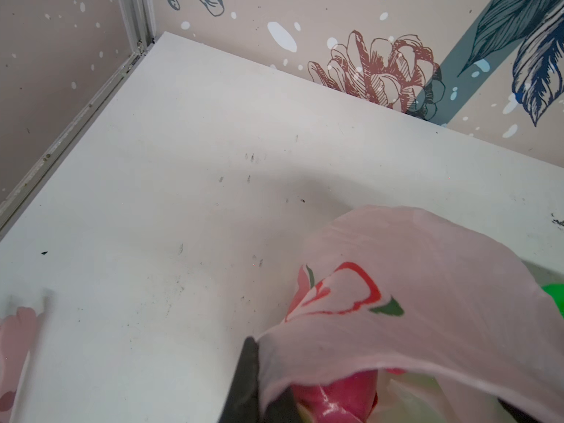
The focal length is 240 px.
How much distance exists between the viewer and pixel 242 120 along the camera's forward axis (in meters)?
0.403

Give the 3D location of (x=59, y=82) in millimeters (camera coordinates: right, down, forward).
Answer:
(-334, -181, 331)

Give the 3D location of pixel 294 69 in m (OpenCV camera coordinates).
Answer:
(0.023, -0.268, 0.494)

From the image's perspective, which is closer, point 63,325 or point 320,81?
point 63,325

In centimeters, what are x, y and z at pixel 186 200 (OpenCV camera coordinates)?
(-12.9, -1.4, 31.7)

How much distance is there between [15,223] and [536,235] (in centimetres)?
75.1

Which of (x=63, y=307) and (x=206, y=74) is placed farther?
(x=206, y=74)

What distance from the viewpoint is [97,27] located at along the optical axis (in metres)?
0.369

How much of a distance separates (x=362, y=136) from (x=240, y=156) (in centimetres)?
22.9

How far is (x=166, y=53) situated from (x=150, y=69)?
0.162ft

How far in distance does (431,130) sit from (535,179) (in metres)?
0.211

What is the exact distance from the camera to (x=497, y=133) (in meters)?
0.543

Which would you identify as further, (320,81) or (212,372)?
(320,81)

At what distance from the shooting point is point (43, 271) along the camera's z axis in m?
0.239

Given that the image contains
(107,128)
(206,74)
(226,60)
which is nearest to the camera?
(107,128)

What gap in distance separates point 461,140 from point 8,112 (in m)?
0.738

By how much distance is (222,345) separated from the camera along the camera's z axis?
0.850 feet

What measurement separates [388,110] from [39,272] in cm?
59.7

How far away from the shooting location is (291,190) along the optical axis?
36.7 centimetres

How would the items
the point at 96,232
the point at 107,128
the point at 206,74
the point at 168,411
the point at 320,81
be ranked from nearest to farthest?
the point at 168,411 → the point at 96,232 → the point at 107,128 → the point at 206,74 → the point at 320,81

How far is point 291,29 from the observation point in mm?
441

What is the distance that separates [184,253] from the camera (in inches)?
11.34

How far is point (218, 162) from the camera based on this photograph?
0.356m
